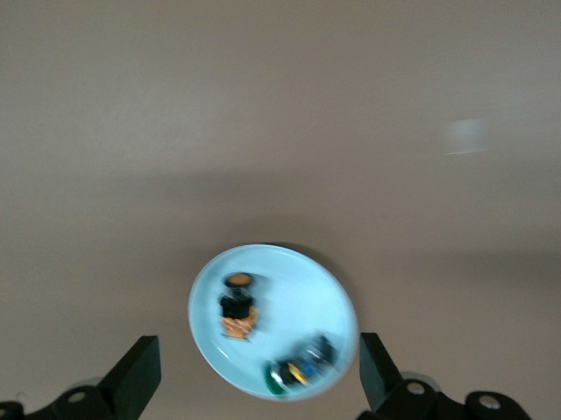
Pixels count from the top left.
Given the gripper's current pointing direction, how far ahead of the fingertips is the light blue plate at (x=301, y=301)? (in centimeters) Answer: Estimated 20.2 cm.
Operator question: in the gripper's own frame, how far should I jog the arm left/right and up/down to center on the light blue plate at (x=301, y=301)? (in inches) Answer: It's 1.2 in right and 2.0 in down.
